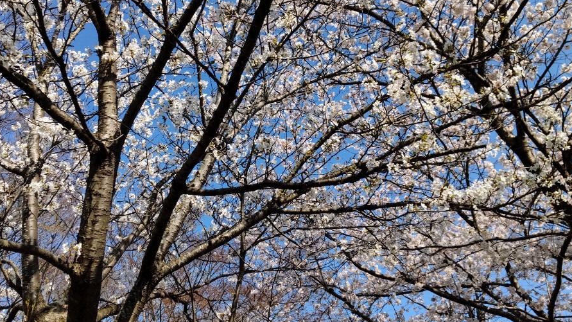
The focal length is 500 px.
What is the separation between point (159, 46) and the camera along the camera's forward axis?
167 inches

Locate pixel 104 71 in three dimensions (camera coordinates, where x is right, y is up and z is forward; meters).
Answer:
(-1.31, 0.64, 3.51)

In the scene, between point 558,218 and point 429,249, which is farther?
point 429,249

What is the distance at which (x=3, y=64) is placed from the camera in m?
2.81

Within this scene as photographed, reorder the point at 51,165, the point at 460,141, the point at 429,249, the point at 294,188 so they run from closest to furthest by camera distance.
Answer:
the point at 294,188, the point at 460,141, the point at 51,165, the point at 429,249

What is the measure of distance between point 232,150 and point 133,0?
269 centimetres

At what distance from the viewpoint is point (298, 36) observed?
4927 millimetres

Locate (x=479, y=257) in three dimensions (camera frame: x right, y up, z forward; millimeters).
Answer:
(2685, -1335, 7102)

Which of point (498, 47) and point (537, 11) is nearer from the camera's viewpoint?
point (498, 47)

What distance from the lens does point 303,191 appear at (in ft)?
11.4

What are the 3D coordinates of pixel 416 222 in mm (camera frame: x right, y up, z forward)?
(1078, -503, 4193)

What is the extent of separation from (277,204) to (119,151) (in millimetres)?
1202

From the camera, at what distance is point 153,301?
22.2 ft

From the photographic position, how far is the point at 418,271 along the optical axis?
274 inches

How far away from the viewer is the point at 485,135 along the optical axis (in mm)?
4877

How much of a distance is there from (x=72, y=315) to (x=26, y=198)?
208 centimetres

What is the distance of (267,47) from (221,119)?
155 centimetres

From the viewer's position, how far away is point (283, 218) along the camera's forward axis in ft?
18.2

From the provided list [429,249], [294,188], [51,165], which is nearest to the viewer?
[294,188]

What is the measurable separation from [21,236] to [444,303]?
591 centimetres

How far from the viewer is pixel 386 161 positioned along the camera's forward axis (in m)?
3.65

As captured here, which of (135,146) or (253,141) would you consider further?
(135,146)

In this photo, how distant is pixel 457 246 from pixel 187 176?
317cm
